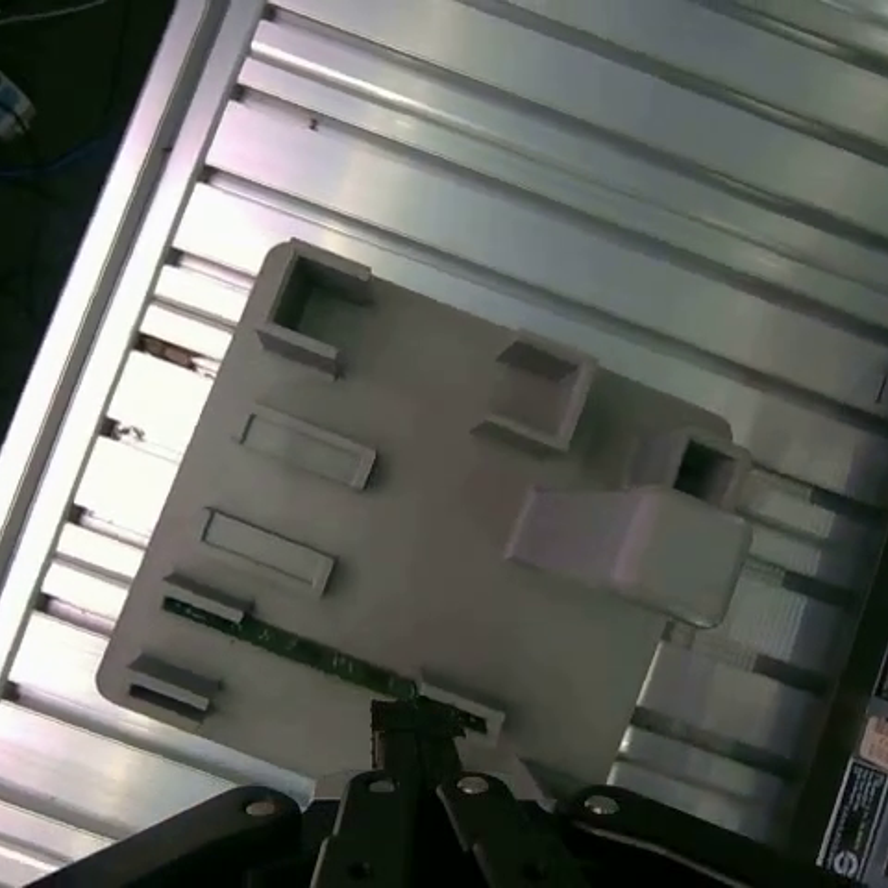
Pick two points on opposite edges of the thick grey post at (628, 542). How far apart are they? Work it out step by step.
Physical size ≈ 2.7 cm
Edges: (612, 591), (649, 484)
Size in pixels = sqrt((649 - 612)^2 + (591 - 484)^2) = 113 px
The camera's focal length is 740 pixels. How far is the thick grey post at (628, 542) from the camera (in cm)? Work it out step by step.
Depth = focal length * physical size / size in pixels = 740 * 2.7 / 113 = 17.7 cm
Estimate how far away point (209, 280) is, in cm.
32.1
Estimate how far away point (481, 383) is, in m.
0.314
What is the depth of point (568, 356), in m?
0.279
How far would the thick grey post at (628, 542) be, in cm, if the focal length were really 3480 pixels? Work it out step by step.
Depth = focal length * physical size / size in pixels = 3480 * 2.7 / 113 = 83.2 cm
